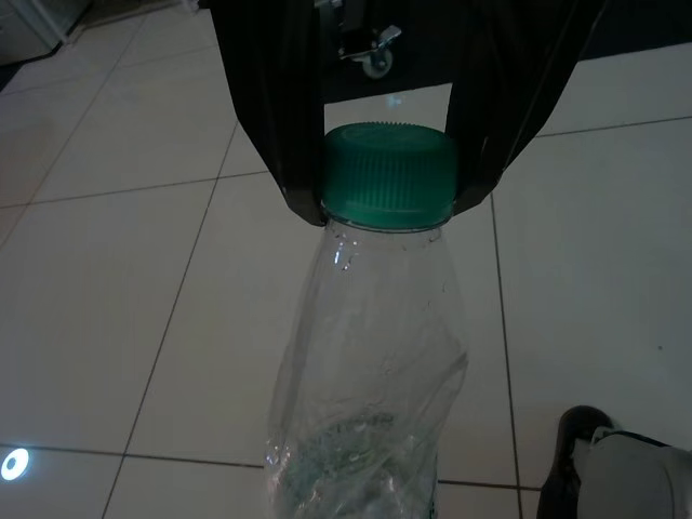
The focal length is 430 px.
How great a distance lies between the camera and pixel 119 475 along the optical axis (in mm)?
641

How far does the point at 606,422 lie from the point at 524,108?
1.891 ft

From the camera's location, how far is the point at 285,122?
71mm

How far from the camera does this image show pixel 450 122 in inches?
3.50

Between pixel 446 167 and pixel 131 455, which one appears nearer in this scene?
pixel 446 167

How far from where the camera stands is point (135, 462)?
644mm

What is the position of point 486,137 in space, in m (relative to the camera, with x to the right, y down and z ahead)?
(0.025, -0.023, 0.077)

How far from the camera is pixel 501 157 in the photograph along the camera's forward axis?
0.260 ft

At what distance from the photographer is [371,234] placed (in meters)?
0.088

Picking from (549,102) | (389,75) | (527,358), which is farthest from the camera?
(389,75)

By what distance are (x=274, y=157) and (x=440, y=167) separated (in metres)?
0.032

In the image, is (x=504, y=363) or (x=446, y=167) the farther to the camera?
(x=504, y=363)

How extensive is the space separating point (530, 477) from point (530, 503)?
3.1cm

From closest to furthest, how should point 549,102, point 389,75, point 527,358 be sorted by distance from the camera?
point 549,102, point 527,358, point 389,75

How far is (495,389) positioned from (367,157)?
567 millimetres

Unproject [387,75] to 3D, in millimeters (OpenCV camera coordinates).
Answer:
(96, -447, 994)

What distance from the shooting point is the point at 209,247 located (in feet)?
2.692

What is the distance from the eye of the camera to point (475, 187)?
0.087m

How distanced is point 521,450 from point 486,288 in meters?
0.227

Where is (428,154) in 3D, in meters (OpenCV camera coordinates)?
(0.016, -0.022, 0.082)

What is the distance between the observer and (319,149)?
0.265 feet

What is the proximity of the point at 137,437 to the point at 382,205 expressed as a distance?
28.69 inches
